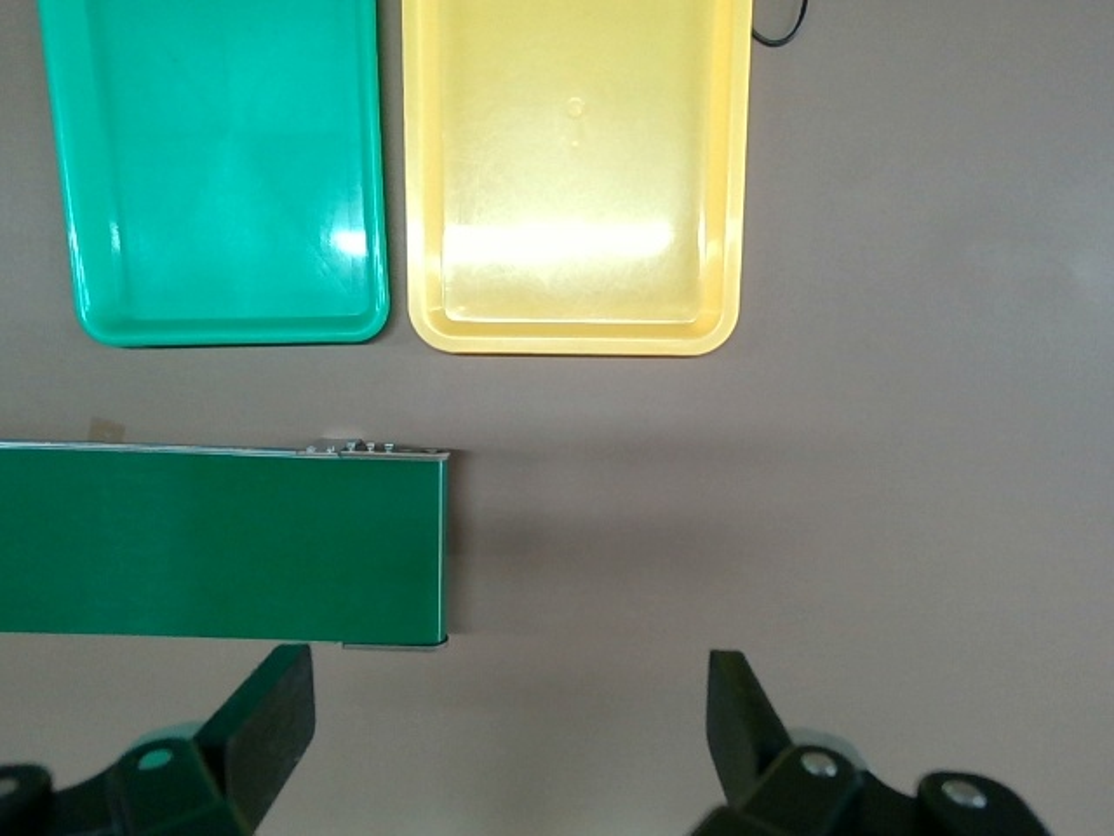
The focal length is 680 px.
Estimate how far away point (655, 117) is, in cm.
54.2
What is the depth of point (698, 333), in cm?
55.2
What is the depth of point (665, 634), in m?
0.604
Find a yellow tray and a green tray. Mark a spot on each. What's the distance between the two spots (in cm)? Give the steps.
Yellow tray: at (578, 126), depth ≈ 54.2 cm
Green tray: at (218, 121), depth ≈ 54.1 cm
Difference across the image ≈ 29.2 cm
Depth difference = 54.2 - 54.1 = 0.1 cm
Distance = √(difference across the image² + depth difference²) = √(29.2² + 0.1²) = 29.2 cm
